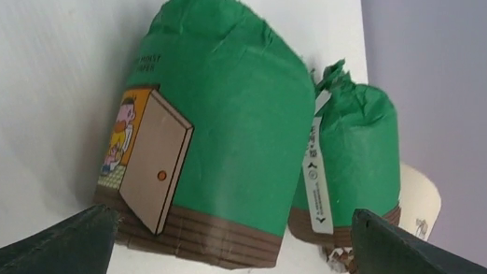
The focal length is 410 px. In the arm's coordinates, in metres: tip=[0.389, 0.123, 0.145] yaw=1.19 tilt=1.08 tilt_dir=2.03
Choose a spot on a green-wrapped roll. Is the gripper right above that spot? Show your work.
Green-wrapped roll: pixel (207, 148)
Spot straight below the gripper: (56, 172)
Offset right in the image: about 0.036 m
Offset up in the image: about 0.019 m
Image right, in the arm's axes = (cos(yaw), sin(yaw)) = (cos(1.19), sin(1.19)) = (0.372, 0.928)
Image up, in the arm's axes = (-sin(yaw), cos(yaw)) = (-0.928, 0.372)
Move = offset right * image right + offset up * image up = 0.036 * (0.372, 0.928) + 0.019 * (-0.928, 0.372) = (-0.004, 0.040) m
New position = tip + move = (0.389, 0.123) + (-0.004, 0.040) = (0.385, 0.163) m
Length of the move = sqrt((-0.004)^2 + 0.040^2) = 0.040 m
Lined up (within 0.02 m)? 0.040 >= 0.02, so no
